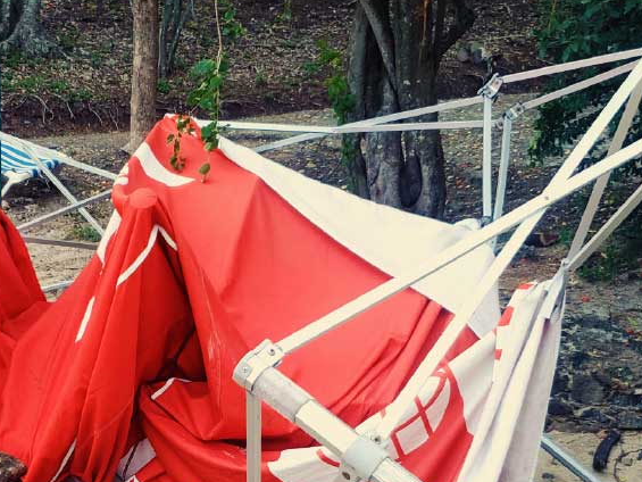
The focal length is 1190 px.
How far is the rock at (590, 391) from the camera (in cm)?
684.4
